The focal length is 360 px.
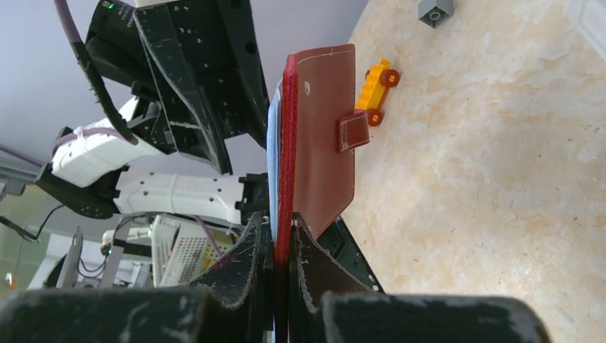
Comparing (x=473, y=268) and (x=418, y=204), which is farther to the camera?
(x=418, y=204)

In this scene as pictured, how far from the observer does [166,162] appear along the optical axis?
0.828 meters

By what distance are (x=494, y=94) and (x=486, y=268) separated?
183 millimetres

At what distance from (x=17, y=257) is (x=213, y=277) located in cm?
483.6

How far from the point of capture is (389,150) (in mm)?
518

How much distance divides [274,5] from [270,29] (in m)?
0.049

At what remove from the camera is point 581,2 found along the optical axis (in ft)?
0.923

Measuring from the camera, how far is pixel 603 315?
0.251 metres

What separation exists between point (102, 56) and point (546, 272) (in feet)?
1.334

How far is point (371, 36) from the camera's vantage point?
2.180 feet

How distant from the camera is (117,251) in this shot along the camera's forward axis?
0.837 metres

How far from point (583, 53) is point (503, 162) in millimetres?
112

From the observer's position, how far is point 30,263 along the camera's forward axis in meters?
3.748

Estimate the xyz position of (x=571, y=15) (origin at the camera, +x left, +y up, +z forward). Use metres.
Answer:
(-0.224, 0.131, 0.301)

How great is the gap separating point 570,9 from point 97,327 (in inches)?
15.46

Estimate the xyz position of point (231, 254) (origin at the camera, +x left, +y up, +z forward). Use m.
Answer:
(0.020, -0.023, 0.096)

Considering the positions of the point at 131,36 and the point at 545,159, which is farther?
the point at 545,159

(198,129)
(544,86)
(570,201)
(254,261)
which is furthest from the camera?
(544,86)

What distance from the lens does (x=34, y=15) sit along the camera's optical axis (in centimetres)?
62.7

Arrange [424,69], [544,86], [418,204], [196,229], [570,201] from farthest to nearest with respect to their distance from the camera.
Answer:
[196,229], [424,69], [418,204], [544,86], [570,201]

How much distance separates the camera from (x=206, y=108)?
0.218 m

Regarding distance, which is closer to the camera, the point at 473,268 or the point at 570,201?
the point at 570,201

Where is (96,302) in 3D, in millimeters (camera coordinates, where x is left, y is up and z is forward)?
(19, -12, 32)
